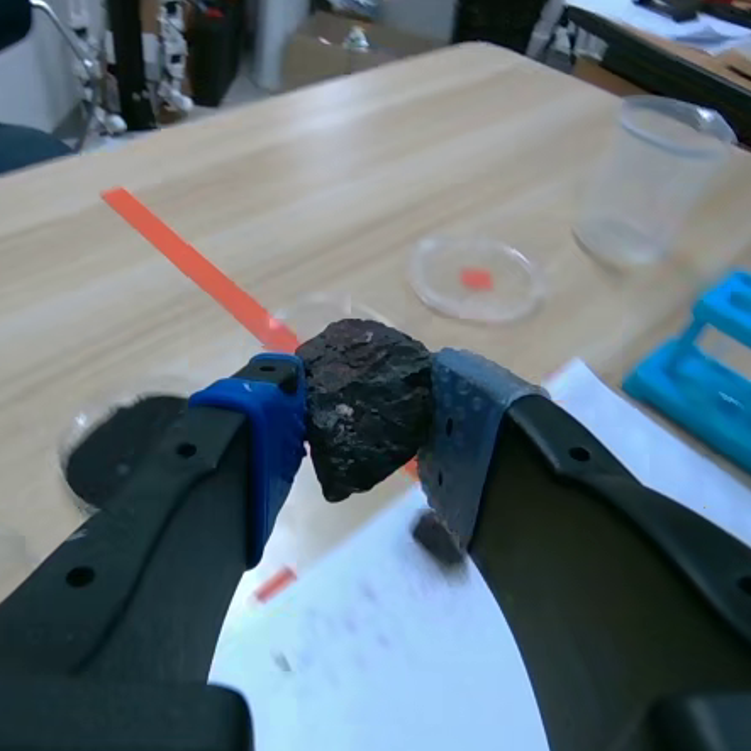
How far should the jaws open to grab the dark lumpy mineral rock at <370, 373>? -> Just about 0.024 meters.
